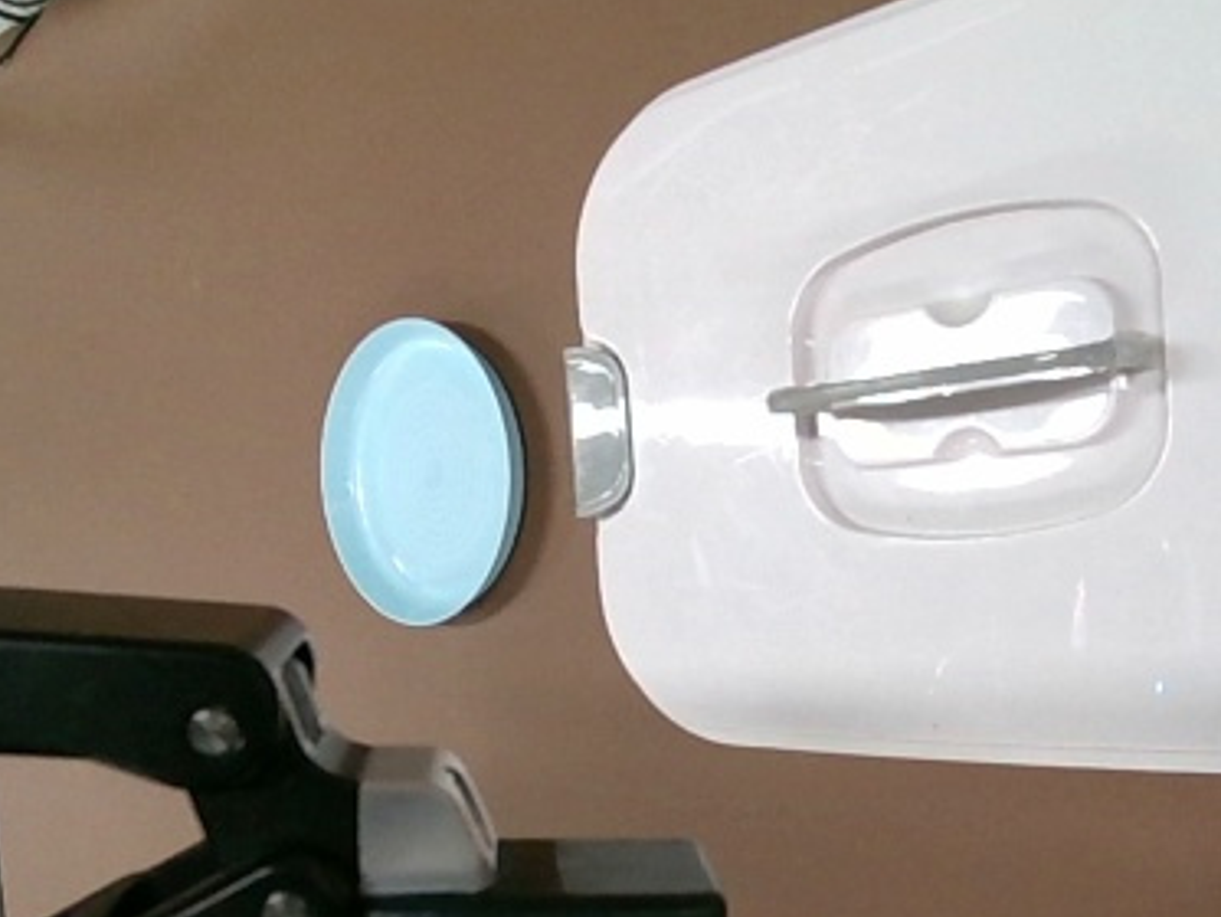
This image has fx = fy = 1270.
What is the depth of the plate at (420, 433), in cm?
76.0
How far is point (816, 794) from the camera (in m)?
0.623
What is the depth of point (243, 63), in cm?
86.5
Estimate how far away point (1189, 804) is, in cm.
51.0
